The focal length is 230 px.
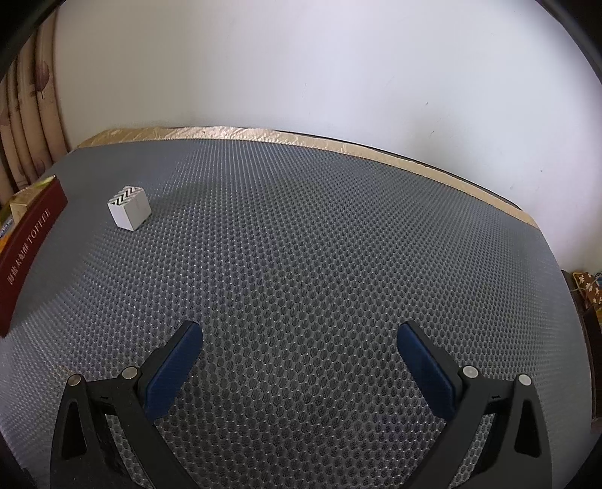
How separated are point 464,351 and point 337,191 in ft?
0.649

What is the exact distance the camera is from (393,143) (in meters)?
0.389

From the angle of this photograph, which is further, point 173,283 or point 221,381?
point 173,283

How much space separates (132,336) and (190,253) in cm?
8.1

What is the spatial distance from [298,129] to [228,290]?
1.233ft

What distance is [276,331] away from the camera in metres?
0.137

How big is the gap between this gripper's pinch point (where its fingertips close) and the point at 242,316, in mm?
40

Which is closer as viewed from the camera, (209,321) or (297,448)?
(297,448)

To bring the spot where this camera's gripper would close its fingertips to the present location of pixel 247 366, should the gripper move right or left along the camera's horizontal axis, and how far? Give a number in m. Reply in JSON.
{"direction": "left", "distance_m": 0.031}

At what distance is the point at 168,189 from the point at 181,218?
65 millimetres

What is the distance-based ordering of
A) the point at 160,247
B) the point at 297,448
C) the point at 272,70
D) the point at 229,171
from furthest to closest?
the point at 272,70
the point at 229,171
the point at 160,247
the point at 297,448

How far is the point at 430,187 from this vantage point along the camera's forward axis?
27.9cm

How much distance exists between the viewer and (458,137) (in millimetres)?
336

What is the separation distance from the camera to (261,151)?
30.4 cm

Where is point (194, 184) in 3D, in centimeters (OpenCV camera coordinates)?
(-12.0, -8.3, 23.9)

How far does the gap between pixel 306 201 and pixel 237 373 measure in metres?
0.170

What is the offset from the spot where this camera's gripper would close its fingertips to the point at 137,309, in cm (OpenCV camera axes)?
(-11.7, 0.2, 0.5)

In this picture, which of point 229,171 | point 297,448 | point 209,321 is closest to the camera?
point 297,448

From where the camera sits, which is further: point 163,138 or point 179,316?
point 163,138

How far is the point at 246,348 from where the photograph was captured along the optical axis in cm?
12.8

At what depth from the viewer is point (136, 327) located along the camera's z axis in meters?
0.125

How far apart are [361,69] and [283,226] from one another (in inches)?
13.36

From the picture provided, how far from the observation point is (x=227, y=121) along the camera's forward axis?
408mm

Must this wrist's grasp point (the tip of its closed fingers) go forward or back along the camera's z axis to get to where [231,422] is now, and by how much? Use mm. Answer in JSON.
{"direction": "back", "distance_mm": 33}

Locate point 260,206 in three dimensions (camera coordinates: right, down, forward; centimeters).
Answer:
(-3.7, -4.8, 21.6)

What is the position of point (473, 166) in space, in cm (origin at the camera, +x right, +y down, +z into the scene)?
(37.3, -19.3, 36.6)

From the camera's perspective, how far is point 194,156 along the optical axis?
290 mm
